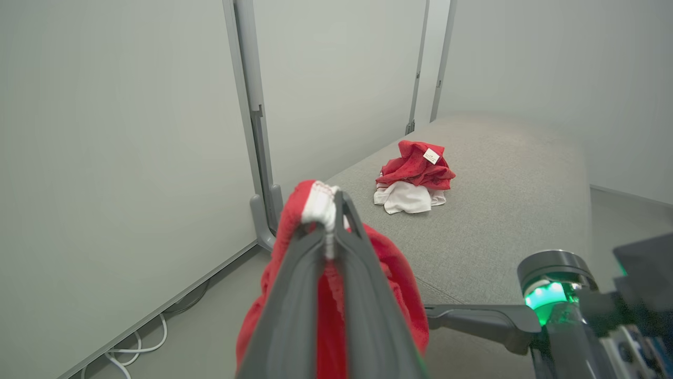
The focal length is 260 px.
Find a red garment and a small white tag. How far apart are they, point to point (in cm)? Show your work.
Red garment: at (410, 169), depth ~ 48.6 cm
Small white tag: at (431, 156), depth ~ 46.2 cm
Offset in the image plane ~ 3.8 cm
Depth offset = 48.6 - 46.2 = 2.4 cm
Total distance = sqrt(offset in the image plane**2 + depth offset**2) = sqrt(3.8**2 + 2.4**2) = 4.5 cm
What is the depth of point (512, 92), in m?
1.176
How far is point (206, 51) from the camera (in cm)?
55.3
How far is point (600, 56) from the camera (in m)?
0.933
